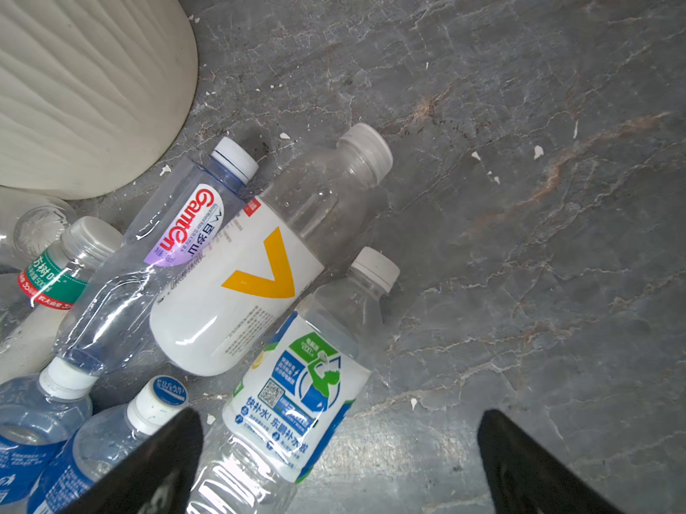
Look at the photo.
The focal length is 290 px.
Is pulling the blue-green-labelled bottle seen at (300, 391) to the left in the photo a way to move it away from the purple-label bottle seen at (179, 231)? -> no
Taking the purple-label bottle seen at (179, 231) as zero, is the gripper's sideways error toward the camera's right or left? -> right
Ranking the objects by how close they appear to the image's bottom edge, closest first, does the blue-green-labelled bottle seen at (300, 391) rank above the white bottle seen at (237, 285)? -> yes
To get the white bottle seen at (237, 285) closer to the gripper, should someone slide it right or left in the camera image? -> right
Rotating the picture 90 degrees counterclockwise, which would sit farther right, the purple-label bottle seen at (179, 231) or the blue-green-labelled bottle seen at (300, 391)? -> the blue-green-labelled bottle
